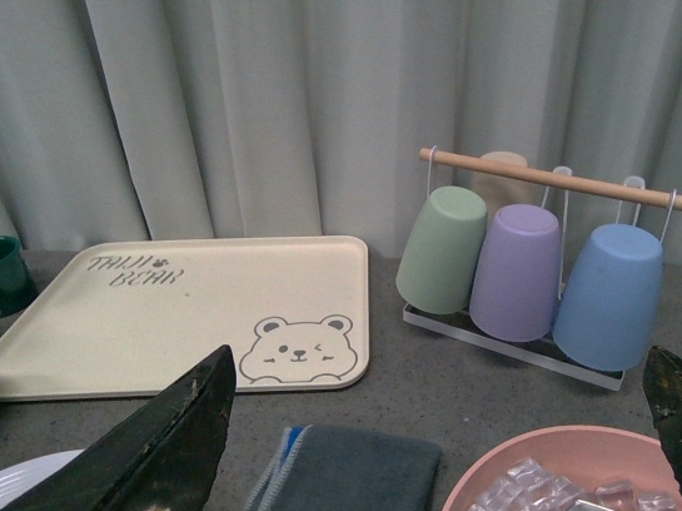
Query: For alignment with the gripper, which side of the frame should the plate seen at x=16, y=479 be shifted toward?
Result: right
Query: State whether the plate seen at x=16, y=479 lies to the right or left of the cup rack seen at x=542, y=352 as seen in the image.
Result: left
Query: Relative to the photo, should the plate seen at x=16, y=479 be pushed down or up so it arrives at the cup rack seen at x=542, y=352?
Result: up
